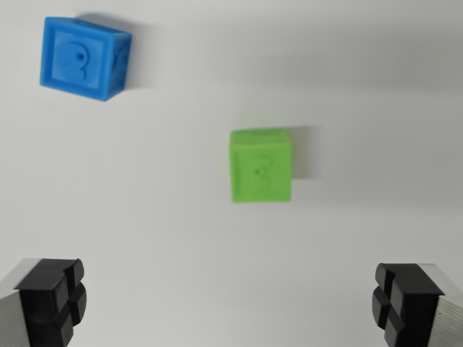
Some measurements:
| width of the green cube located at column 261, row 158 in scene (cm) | 5 |
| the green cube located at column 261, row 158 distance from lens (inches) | 12 |
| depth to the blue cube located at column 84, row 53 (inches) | 11 |
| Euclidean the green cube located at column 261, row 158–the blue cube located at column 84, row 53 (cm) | 16 |
